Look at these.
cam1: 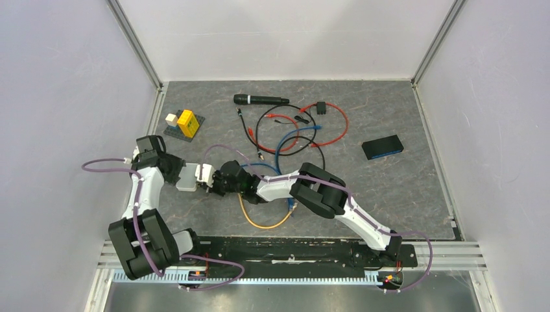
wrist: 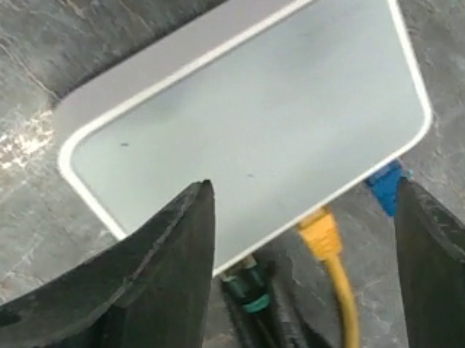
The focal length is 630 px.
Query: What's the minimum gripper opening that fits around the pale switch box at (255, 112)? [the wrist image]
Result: Around 71 millimeters, I'd say.
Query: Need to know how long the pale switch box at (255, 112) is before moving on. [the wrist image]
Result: Looks like 102 millimeters.
